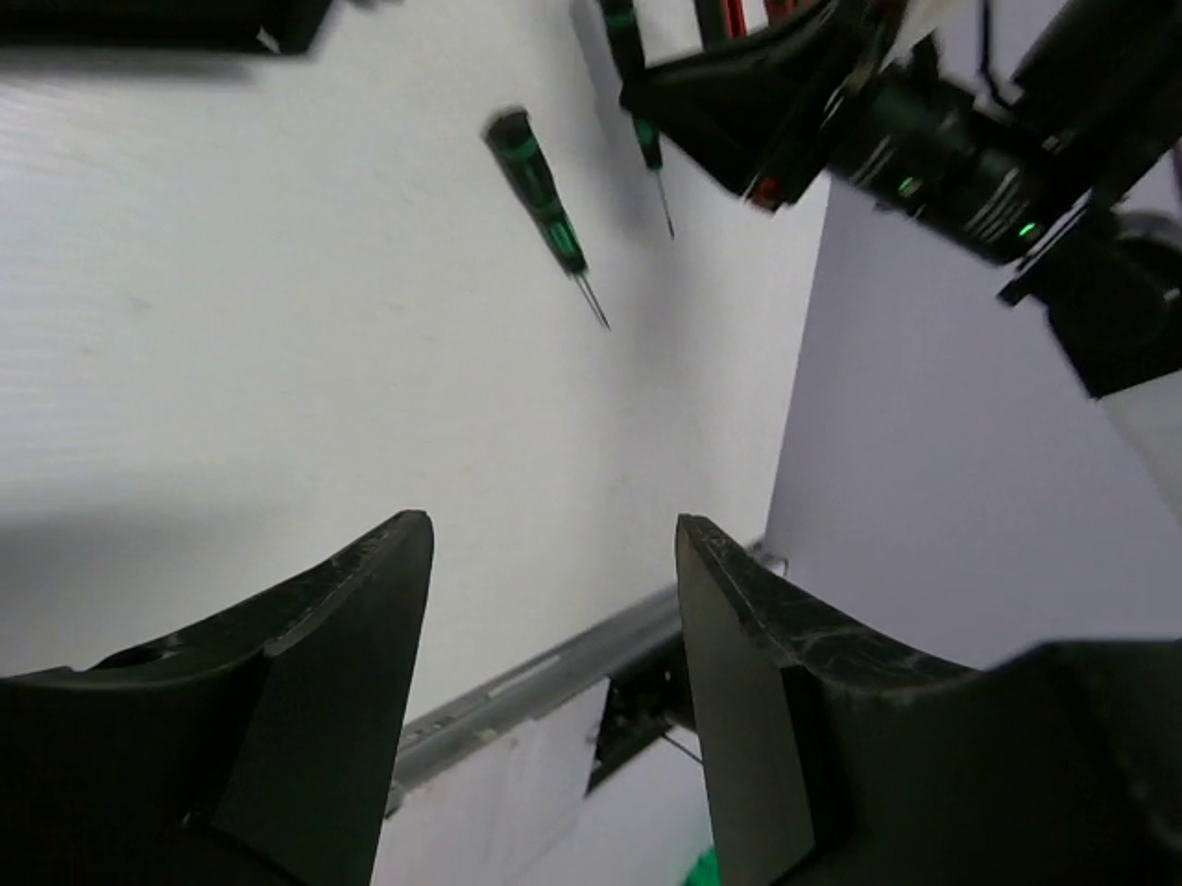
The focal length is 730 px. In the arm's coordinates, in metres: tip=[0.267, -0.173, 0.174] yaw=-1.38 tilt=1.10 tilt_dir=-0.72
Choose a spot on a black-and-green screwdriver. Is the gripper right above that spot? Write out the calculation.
Black-and-green screwdriver: at (514, 146)
Spot straight below the gripper: (153, 419)
Error right in the picture ≈ 0.165 m
Error up in the picture ≈ 0.091 m
Picture right, in the arm's axes = (cos(yaw), sin(yaw)) = (cos(-1.38), sin(-1.38)) = (0.190, -0.982)
Picture up, in the arm's axes = (-sin(yaw), cos(yaw)) = (0.982, 0.190)
Move = error right × picture right + error up × picture up = 0.165 × (0.190, -0.982) + 0.091 × (0.982, 0.190) = (0.121, -0.145) m
Goal = tip + move = (0.267, -0.173) + (0.121, -0.145) = (0.388, -0.318) m
Distance to move = √(0.121² + (-0.145)²) = 0.189 m
Lined up (within 0.02 m)? 0.189 ≥ 0.02, so no
